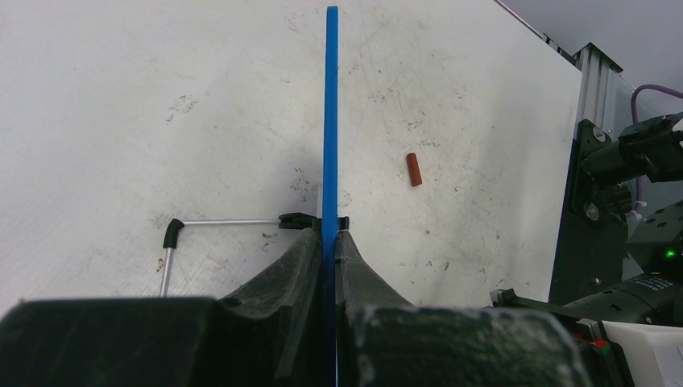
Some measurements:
The distance from the camera to the surface at (378, 242) is 38.3 centimeters.
The distance from the camera to the surface at (52, 280) is 26.7 centimeters.
The distance from the camera to the surface at (378, 181) is 40.7 centimeters.
The distance from the camera to the surface at (676, 197) is 63.3 centimeters.
The distance from the camera to the surface at (129, 35) is 35.0 centimeters.
The distance from the camera to the surface at (239, 169) is 34.9 centimeters.
